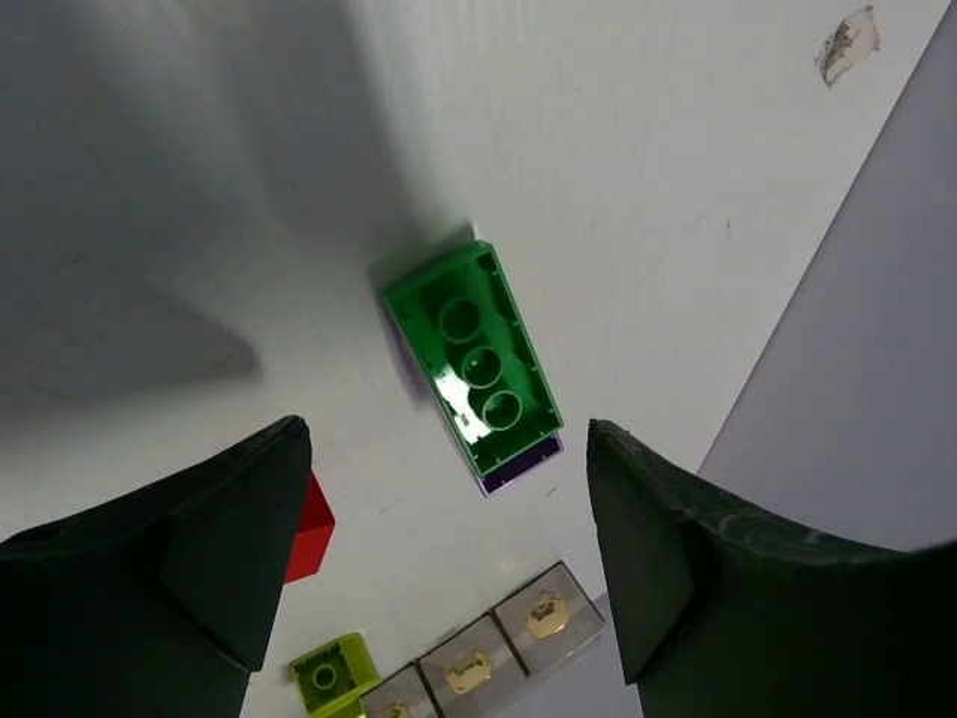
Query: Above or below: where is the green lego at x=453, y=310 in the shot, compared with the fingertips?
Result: above
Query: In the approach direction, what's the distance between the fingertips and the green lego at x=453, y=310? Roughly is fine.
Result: 0.03 meters
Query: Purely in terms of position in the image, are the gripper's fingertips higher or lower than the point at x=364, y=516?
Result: higher
